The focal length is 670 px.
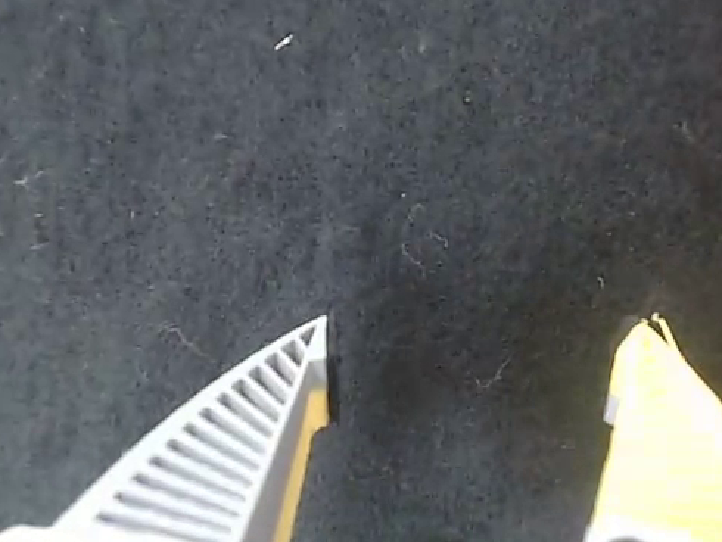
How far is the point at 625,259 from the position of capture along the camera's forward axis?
13.7 cm

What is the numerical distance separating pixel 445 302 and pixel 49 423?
8.7 cm

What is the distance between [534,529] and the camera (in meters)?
0.141

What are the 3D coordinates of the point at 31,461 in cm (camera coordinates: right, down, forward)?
(-7.0, 4.0, 14.5)

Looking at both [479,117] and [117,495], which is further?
[479,117]

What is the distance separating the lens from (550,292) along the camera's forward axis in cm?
13.8

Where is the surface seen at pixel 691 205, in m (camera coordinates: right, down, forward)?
(0.067, -0.013, 0.135)

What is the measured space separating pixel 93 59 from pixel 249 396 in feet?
0.267

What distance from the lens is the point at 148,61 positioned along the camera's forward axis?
0.139 metres

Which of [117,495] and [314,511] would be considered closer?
[117,495]

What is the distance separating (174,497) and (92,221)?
2.95 inches

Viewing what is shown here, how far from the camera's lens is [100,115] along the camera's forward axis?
140 mm

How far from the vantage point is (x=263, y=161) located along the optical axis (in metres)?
0.139

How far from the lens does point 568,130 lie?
13.6 centimetres

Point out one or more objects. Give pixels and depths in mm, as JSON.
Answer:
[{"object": "black cloth", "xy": [354, 69], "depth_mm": 137}]

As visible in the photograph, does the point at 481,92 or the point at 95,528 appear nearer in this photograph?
the point at 95,528

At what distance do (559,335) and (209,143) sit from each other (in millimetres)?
82

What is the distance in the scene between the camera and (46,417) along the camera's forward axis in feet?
0.474
